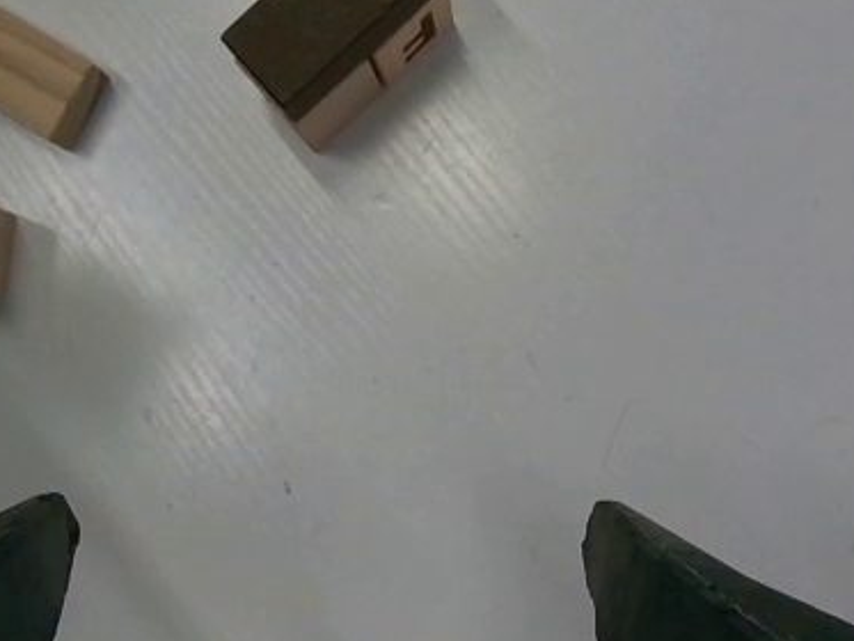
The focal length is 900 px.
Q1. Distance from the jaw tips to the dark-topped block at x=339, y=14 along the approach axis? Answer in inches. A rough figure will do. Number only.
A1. 7

